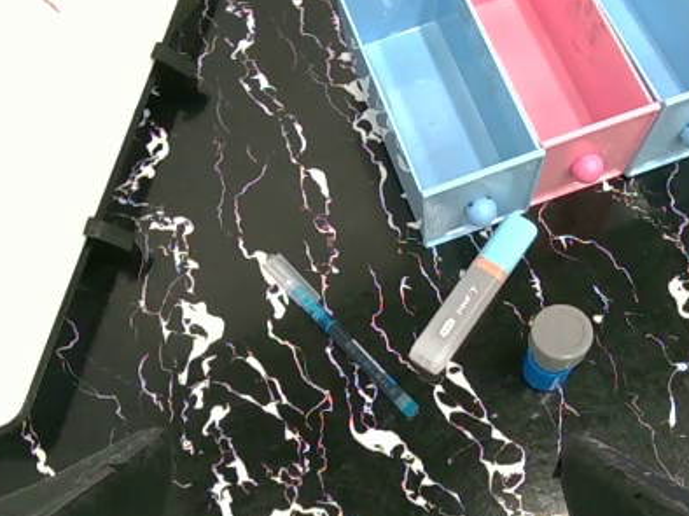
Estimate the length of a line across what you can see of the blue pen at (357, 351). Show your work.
True span ≈ 14.2 cm
Edge pixels: (268, 257), (415, 412)
Span in the image = √((415 - 268)² + (412 - 257)²) = 214 px
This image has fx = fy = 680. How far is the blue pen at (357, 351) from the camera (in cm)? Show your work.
Distance = focal length × true span / span in the image = 680 × 14.2 / 214 = 45.1 cm
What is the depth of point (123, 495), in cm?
12.0
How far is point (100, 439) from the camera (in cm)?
42.8
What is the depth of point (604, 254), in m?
0.447
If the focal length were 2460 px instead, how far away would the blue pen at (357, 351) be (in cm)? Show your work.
Distance = focal length × true span / span in the image = 2460 × 14.2 / 214 = 163.2 cm
